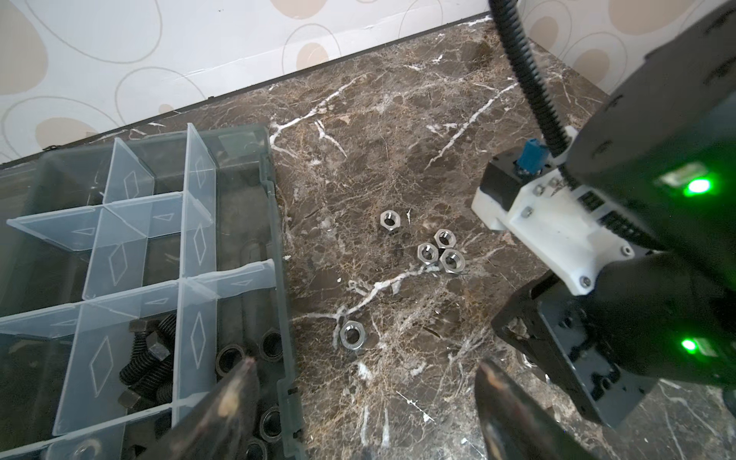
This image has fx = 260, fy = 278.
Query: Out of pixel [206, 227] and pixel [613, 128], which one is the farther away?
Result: pixel [206, 227]
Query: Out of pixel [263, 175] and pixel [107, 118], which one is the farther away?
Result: pixel [107, 118]
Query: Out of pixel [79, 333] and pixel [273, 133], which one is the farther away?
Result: pixel [273, 133]
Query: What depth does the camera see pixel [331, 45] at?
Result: Somewhere near 0.423 m.
